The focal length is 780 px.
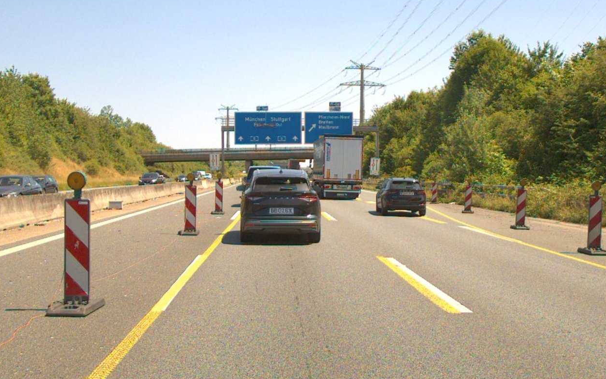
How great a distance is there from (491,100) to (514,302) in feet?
198

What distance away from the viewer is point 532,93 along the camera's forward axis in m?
54.0

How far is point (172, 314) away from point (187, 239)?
9.55m

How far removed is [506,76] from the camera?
67369mm

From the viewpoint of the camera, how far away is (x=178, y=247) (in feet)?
53.2

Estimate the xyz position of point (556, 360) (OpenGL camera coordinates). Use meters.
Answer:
(2.14, -1.38, -6.66)

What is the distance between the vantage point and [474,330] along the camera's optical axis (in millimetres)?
7839

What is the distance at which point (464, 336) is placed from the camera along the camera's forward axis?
7.56 meters

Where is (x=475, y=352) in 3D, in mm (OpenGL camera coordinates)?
(1532, -1377, -6998)

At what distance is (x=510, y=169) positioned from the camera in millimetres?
46119

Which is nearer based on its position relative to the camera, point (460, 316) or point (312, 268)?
point (460, 316)

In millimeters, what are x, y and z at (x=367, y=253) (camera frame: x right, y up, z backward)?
(1280, -1209, -15468)

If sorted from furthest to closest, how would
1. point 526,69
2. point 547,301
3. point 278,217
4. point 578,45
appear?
point 526,69
point 578,45
point 278,217
point 547,301

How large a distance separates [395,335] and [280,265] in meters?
5.86

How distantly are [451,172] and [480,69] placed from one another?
23959 millimetres

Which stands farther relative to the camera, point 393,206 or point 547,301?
point 393,206

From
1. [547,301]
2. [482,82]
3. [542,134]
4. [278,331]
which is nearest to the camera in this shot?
[278,331]

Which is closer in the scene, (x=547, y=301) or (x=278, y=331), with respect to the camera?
(x=278, y=331)

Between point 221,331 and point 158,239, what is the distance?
10.7 metres

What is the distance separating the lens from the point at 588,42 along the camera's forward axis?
49.6 meters

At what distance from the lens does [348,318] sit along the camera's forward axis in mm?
8407

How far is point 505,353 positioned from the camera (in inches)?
270

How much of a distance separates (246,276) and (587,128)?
32118mm
